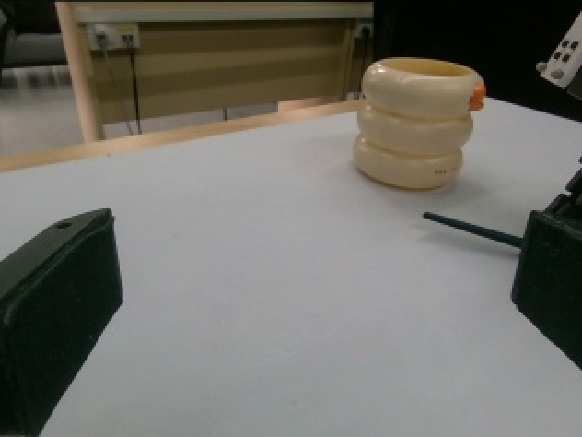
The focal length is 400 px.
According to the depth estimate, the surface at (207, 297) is 0.24 m from the camera.
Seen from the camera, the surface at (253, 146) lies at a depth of 0.44 m.
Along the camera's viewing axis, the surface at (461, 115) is 0.33 m out.
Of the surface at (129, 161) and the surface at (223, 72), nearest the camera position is the surface at (129, 161).
